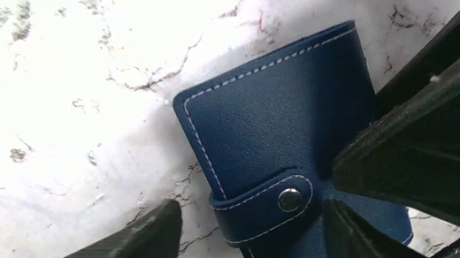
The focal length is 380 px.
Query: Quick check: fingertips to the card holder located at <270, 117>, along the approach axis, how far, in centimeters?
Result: 2.1 centimeters
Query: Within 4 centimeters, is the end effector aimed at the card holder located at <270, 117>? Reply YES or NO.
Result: YES
